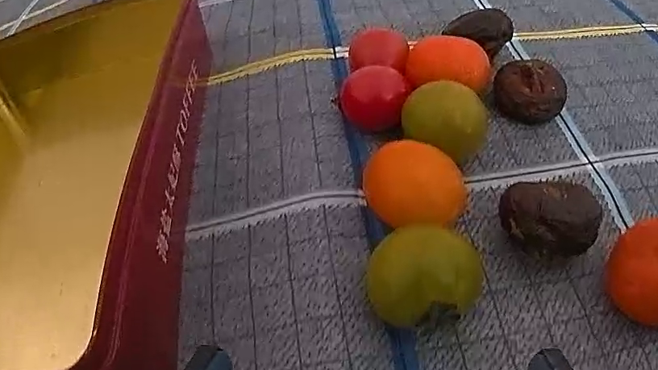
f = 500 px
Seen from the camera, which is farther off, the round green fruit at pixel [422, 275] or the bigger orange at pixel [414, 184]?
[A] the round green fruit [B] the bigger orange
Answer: [B] the bigger orange
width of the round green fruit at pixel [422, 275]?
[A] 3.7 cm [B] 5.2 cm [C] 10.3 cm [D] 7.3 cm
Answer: [A] 3.7 cm
